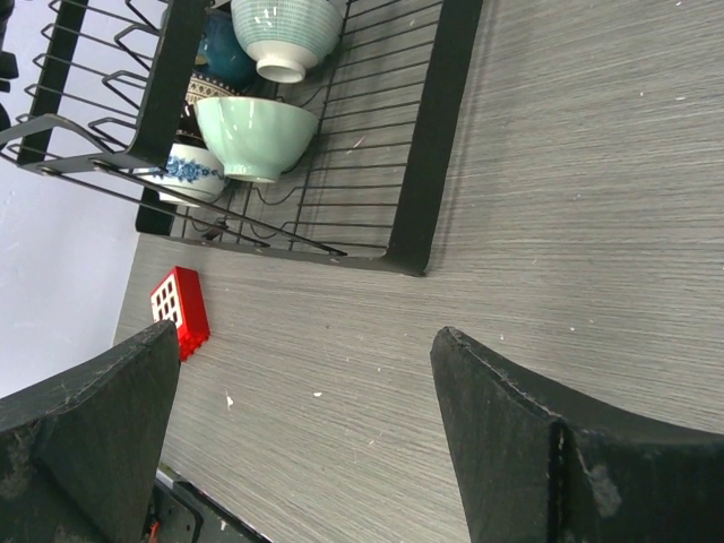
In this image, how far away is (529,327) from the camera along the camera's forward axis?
0.33 metres

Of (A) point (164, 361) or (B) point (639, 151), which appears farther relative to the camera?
(B) point (639, 151)

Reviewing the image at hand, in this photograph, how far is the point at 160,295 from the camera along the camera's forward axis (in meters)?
0.59

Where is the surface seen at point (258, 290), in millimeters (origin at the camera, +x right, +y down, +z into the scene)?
(-112, 20, 517)

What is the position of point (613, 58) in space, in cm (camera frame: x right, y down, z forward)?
(16.3, -13.9, 33.6)

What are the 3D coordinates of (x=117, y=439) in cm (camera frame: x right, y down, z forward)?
(-5.1, 3.5, 9.7)

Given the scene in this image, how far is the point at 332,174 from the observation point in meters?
0.47

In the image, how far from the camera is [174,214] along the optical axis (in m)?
0.60

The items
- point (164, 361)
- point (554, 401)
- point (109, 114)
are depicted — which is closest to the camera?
point (554, 401)

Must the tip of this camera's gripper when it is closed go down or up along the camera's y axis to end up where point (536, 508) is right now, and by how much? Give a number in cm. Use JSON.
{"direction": "down", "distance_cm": 2.0}

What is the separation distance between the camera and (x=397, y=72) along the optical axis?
450 millimetres

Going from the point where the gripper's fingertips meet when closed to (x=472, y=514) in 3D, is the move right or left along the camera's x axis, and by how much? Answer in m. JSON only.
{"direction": "right", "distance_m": 0.043}

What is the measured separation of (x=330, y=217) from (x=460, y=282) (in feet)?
0.49

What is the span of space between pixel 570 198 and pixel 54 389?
320 millimetres

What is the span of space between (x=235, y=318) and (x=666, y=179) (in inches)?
15.95

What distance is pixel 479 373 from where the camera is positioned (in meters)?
0.11

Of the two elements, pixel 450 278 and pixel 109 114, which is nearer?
pixel 450 278

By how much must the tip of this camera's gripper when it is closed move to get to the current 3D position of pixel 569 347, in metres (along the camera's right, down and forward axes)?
(0.144, 0.027, 0.163)

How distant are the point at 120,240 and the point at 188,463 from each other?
1.433ft

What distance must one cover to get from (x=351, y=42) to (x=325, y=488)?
0.42m

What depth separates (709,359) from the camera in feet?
0.88

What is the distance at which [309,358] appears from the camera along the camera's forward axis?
44.7 centimetres

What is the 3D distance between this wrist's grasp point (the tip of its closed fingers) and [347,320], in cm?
28.1

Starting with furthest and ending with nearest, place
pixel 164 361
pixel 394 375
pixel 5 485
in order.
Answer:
pixel 394 375 → pixel 164 361 → pixel 5 485

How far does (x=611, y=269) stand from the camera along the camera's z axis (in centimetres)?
30.7

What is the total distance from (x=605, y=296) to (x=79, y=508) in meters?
0.30

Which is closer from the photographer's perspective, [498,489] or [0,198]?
[498,489]
